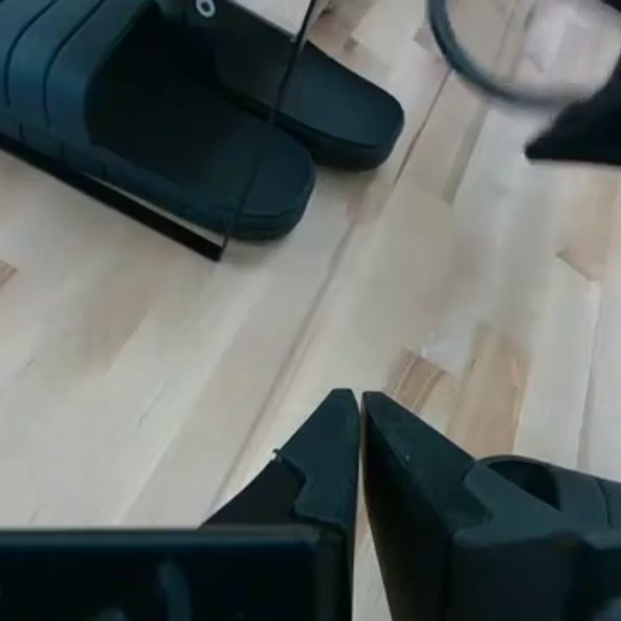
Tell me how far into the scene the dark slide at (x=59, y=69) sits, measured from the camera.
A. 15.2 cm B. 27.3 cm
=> B
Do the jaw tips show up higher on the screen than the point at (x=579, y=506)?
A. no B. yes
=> B
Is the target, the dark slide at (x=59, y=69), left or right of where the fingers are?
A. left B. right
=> A
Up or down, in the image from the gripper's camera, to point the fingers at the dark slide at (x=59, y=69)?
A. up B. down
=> A
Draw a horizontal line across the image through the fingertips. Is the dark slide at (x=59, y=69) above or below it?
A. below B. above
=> B
